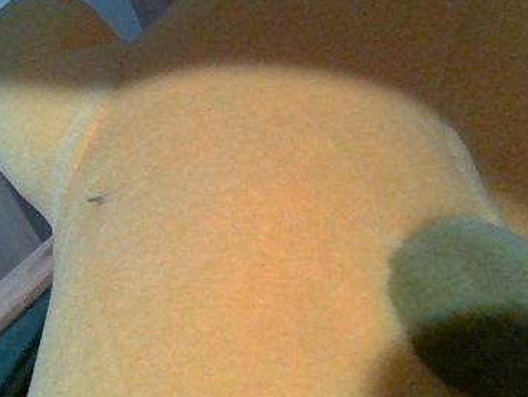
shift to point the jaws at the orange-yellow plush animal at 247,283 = left: 0.3 cm, up: 3.0 cm
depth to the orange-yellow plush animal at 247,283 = 6.0 cm
